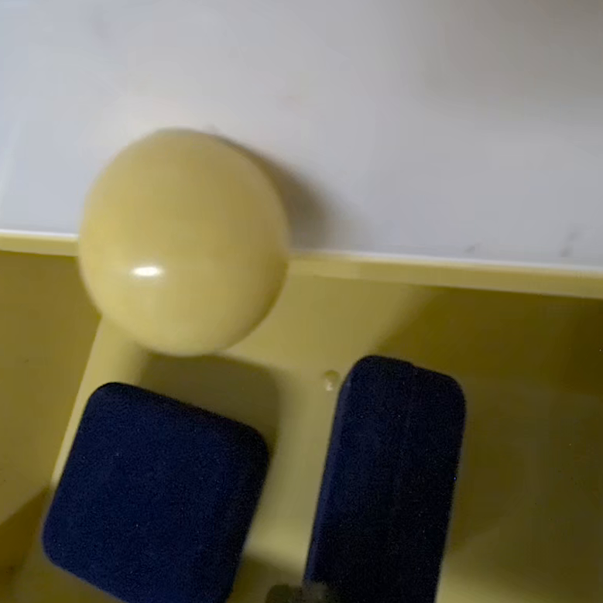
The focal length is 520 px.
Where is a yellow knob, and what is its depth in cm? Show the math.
Pixel: (186, 217)
Edge pixels: (99, 175), (270, 308)
Apparent size = √((270 − 99)² + (308 − 175)²) = 217 px
Real size ≈ 2.7 cm
Depth = focal length × real size / apparent size = 520 × 2.7 / 217 = 6.5 cm
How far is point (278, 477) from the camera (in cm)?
16.4
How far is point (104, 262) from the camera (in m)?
0.066
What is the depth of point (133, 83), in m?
0.062
